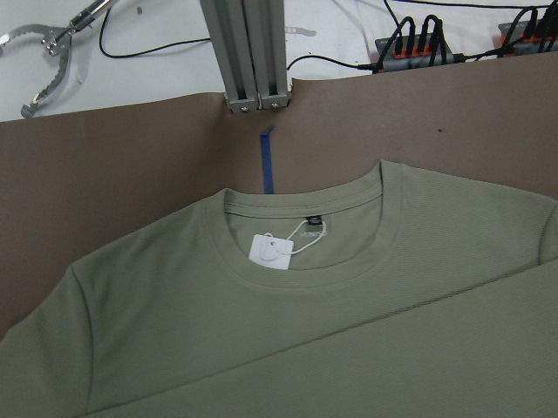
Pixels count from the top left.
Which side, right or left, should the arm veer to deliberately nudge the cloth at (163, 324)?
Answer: left
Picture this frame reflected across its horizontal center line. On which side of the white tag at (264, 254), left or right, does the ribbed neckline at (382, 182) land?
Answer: right
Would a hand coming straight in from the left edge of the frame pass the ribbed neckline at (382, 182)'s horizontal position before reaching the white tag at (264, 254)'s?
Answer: no
